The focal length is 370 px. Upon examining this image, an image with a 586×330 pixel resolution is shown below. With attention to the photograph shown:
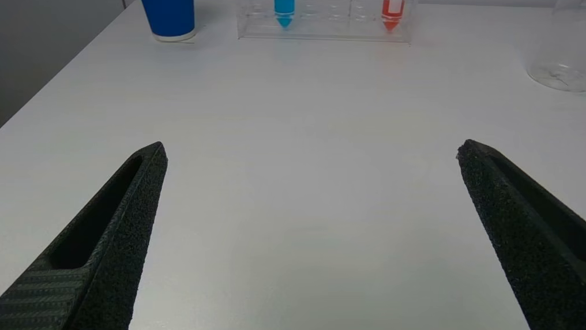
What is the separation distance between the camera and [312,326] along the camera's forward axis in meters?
0.217

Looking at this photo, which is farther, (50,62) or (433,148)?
(50,62)

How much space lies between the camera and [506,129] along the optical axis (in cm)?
36.7

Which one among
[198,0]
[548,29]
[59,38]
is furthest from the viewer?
[59,38]

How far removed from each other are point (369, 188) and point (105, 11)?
66.0 cm

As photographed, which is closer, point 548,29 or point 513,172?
point 513,172

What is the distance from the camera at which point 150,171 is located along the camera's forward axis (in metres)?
0.104

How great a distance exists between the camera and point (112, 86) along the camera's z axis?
41.4cm

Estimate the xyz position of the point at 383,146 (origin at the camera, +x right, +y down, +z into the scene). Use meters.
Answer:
(0.083, -0.017, 0.343)

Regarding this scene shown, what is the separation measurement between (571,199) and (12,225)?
1.411 feet

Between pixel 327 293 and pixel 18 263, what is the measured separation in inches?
8.10

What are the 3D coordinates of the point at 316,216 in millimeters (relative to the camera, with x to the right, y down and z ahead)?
(17, 38, 279)

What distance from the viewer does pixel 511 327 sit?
0.219 m

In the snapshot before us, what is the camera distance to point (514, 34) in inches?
21.70

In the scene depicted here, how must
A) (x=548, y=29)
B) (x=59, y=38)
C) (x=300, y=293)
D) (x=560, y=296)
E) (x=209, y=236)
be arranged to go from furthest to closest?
(x=59, y=38) > (x=548, y=29) > (x=209, y=236) > (x=300, y=293) > (x=560, y=296)

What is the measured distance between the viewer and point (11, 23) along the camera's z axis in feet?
2.361

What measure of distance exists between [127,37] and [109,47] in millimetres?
37

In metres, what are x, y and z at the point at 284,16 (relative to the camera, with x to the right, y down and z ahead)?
(-0.011, -0.205, 0.511)

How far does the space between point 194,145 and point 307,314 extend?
0.186 metres

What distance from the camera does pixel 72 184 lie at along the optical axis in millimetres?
299

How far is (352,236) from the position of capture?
0.266 metres

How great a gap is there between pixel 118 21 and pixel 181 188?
39.6cm

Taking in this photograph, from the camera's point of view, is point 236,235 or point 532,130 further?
point 532,130
